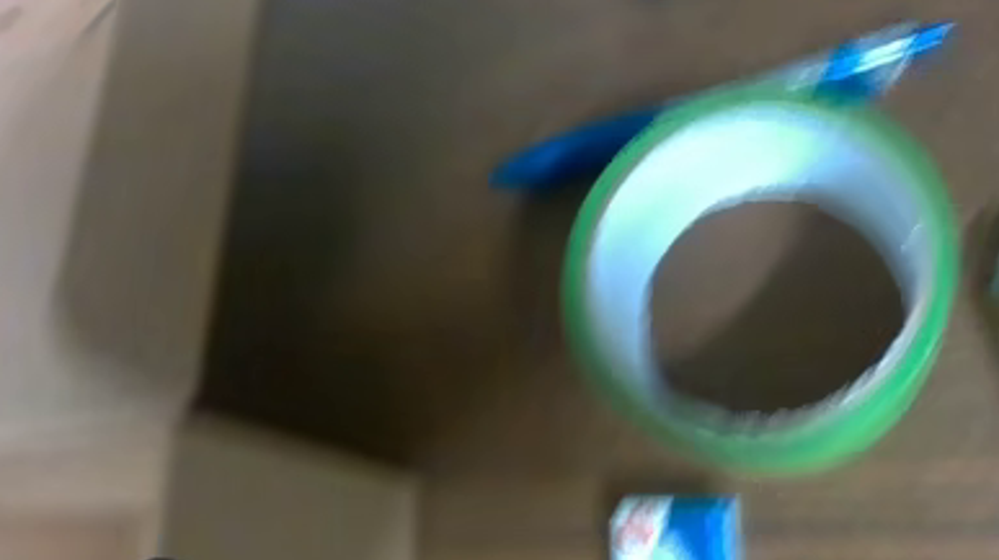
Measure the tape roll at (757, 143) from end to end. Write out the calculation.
Actual size ≈ 9.0 cm
Opposite edges: (568, 246), (949, 313)
Size in pixels = √((949 − 568)² + (313 − 246)²) = 387 px
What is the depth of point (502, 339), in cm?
26.5
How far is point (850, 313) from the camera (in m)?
0.23
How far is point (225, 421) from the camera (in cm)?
28.7
